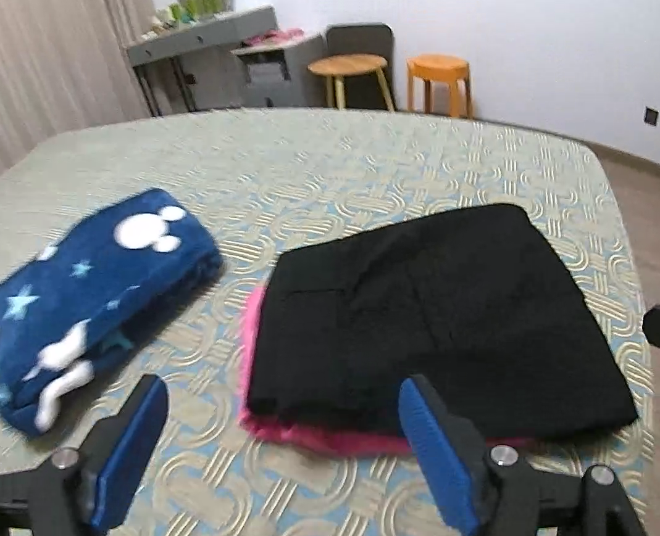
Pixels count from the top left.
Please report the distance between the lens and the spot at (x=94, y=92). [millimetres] Approximately 1841 mm.
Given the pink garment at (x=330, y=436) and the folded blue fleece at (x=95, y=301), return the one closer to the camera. The pink garment, by the look of it.
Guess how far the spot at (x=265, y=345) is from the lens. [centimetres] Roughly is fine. About 28 cm.
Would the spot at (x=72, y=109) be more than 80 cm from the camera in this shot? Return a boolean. True
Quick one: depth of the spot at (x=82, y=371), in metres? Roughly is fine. It's roughly 0.29 m from the lens.
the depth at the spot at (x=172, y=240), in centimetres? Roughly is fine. Somewhere near 39 cm.
